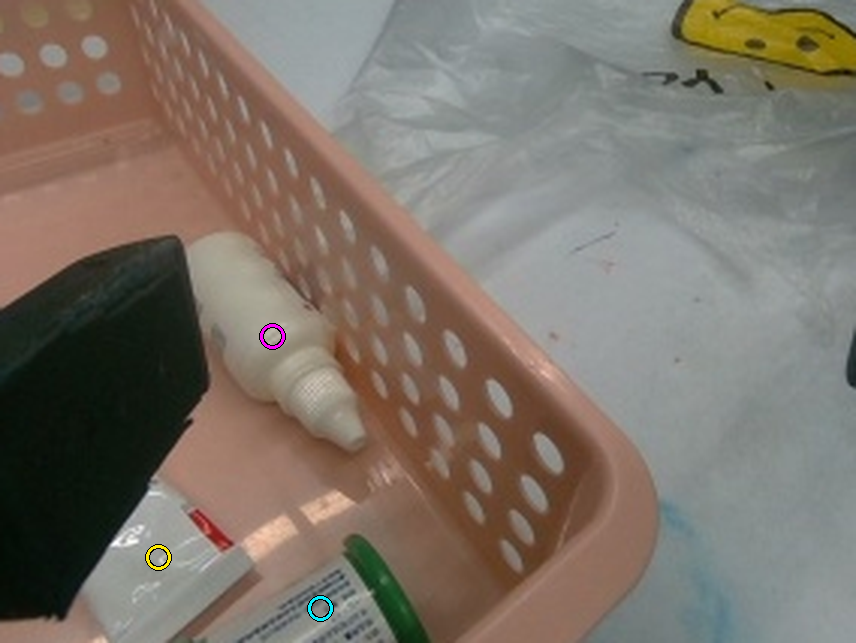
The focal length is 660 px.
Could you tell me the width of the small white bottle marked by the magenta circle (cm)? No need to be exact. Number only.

3

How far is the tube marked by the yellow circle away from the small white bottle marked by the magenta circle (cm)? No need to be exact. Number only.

6

